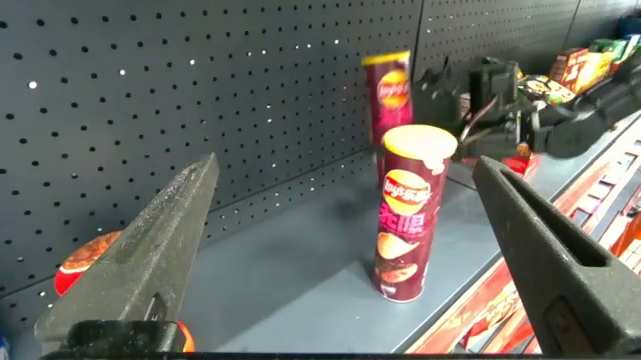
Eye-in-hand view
In this photo, of point (259, 110) and point (49, 93), the more distant one is point (259, 110).
In this image, the depth of point (53, 255) is roughly 15.8 inches.
Point (404, 40) has a depth from the camera of 25.6 inches.
Of point (188, 233) and point (251, 188), the one in front from the camera's view is point (188, 233).
As far as I can tell, point (546, 65) is 43.9 inches from the camera.
